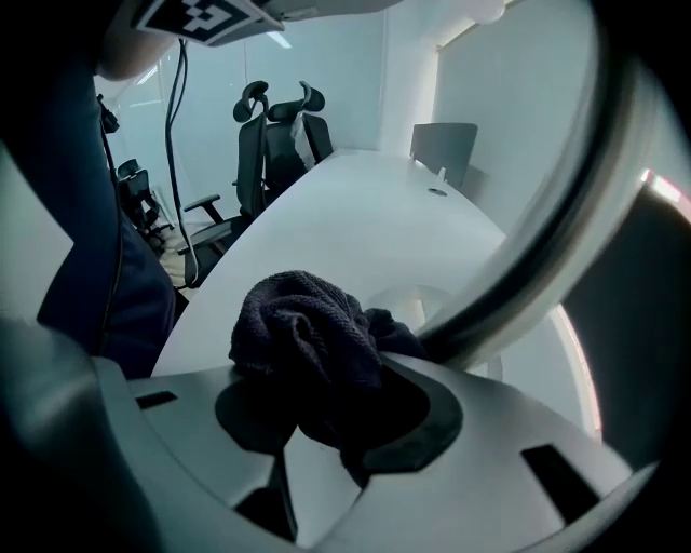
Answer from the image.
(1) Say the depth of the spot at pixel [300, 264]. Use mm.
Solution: Approximately 232 millimeters
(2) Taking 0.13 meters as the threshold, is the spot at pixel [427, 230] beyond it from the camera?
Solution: Yes
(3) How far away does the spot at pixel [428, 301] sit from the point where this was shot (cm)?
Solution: Approximately 19.1 centimeters
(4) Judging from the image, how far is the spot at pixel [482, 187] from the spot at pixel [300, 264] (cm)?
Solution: Approximately 81.4 centimeters
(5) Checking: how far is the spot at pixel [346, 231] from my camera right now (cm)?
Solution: Approximately 29.6 centimeters
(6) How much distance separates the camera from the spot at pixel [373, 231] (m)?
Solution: Approximately 0.299 meters
